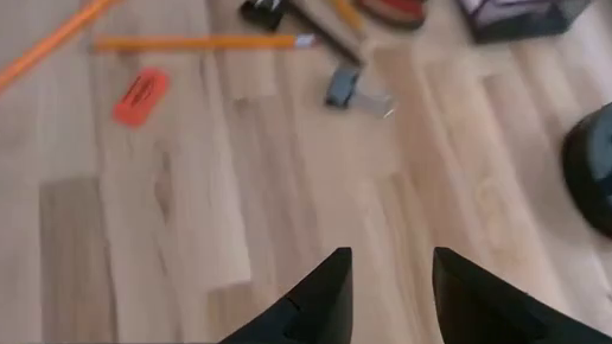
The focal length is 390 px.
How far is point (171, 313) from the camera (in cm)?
25.5
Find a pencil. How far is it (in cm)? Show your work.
Pixel: (160, 42)
Edge pixels: (94, 44), (316, 41)
Size in the image = sqrt((316 - 94)^2 + (44 - 41)^2) = 222 px
True size: about 17.5 cm
Distance = focal length * true size / size in the image = 390 * 17.5 / 222 = 30.7 cm
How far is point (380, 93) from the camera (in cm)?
32.5
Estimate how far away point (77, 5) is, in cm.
31.1
